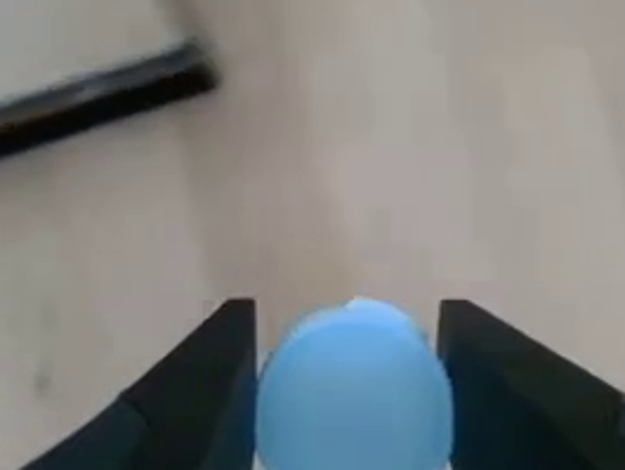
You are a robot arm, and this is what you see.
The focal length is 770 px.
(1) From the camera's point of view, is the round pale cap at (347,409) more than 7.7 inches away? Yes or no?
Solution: no
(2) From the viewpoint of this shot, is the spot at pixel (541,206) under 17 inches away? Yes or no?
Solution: yes
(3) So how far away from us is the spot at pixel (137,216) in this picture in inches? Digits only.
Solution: 10.3
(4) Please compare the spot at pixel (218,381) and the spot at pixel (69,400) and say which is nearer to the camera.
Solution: spot at pixel (218,381)
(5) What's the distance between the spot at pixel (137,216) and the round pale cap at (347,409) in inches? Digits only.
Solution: 7.1
